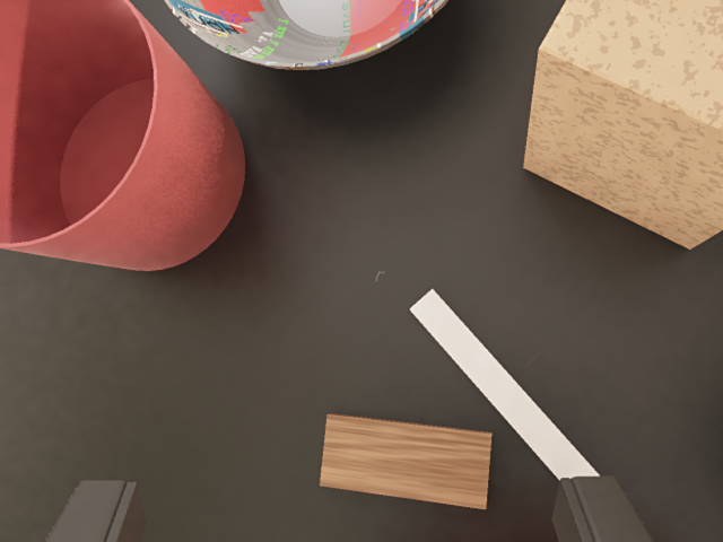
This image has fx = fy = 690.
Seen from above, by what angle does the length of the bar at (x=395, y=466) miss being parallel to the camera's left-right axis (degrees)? 6
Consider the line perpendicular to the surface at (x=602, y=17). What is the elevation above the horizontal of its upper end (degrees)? 90
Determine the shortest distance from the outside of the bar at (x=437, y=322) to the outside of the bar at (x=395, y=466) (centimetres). 0.7
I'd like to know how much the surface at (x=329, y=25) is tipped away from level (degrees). 0
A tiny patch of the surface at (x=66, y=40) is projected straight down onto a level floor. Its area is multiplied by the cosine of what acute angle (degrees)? 87
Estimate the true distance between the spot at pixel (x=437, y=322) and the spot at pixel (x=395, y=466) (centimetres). 5.6
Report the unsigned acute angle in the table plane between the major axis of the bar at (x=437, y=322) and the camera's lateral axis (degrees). 49
